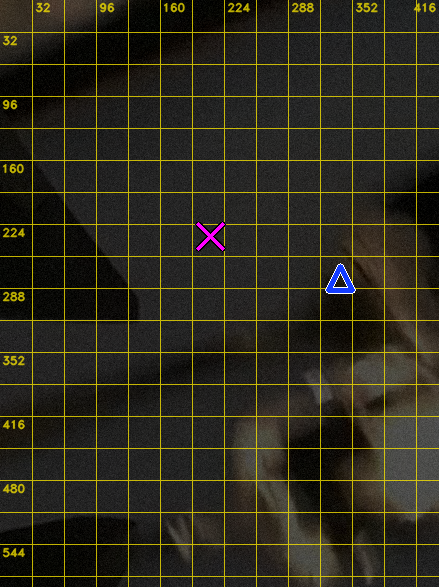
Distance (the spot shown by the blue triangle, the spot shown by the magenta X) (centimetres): 3
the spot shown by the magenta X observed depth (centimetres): 15
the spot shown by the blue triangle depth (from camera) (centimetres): 13
